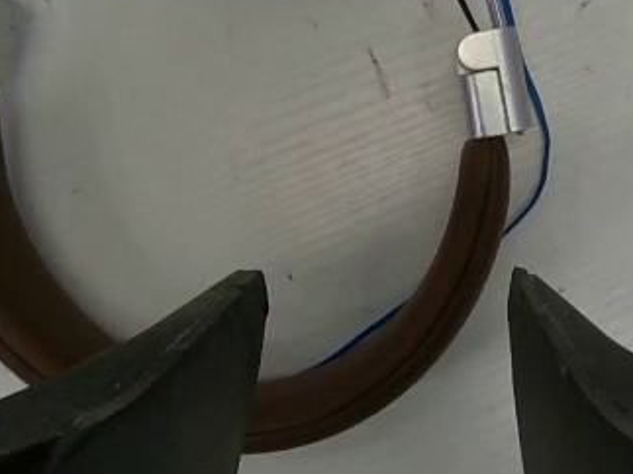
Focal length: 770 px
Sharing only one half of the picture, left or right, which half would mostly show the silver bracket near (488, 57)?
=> right
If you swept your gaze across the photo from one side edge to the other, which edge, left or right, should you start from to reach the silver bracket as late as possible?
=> left
